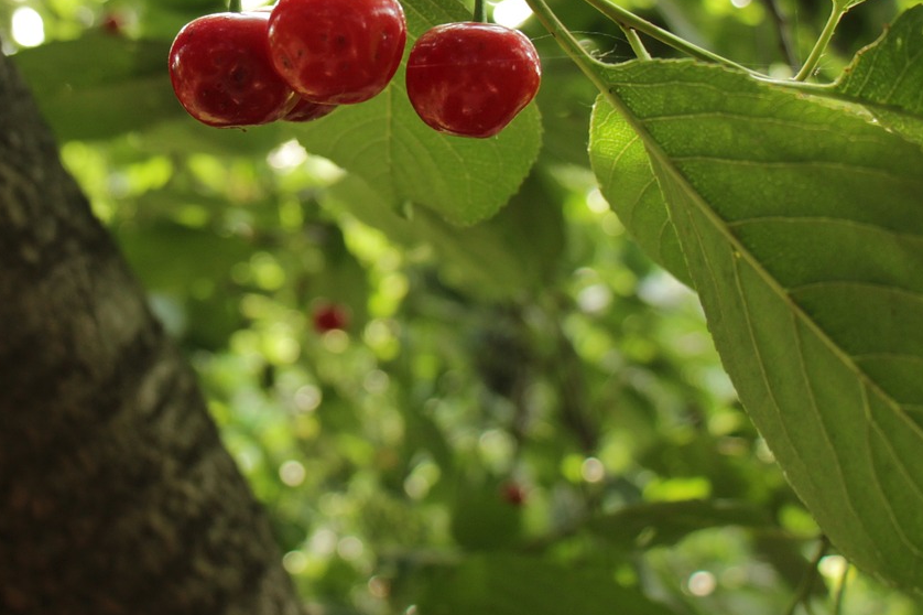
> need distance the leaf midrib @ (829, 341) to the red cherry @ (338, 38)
about 3.0 inches
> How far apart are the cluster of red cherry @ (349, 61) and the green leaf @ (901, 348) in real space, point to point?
about 3.2 inches
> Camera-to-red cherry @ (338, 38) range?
about 8.0 inches
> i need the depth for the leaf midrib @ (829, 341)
about 7.4 inches
